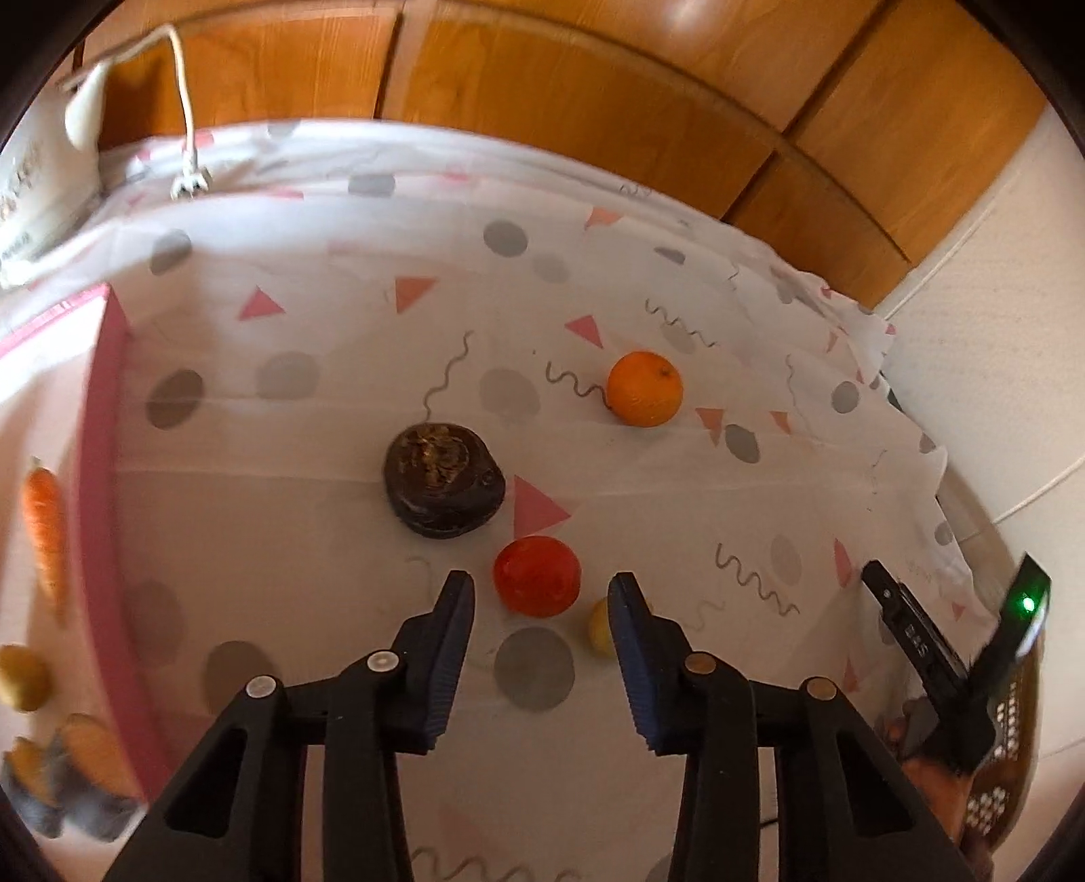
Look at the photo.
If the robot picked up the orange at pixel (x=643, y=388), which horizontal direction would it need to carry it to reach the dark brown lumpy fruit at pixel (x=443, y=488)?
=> left
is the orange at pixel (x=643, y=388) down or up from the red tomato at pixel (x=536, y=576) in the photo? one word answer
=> up
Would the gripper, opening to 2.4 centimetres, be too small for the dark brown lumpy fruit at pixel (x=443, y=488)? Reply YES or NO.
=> YES.
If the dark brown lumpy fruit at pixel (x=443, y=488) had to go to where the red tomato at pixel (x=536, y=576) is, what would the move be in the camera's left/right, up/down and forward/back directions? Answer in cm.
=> right by 3.0 / down by 2.8 / back by 0.2
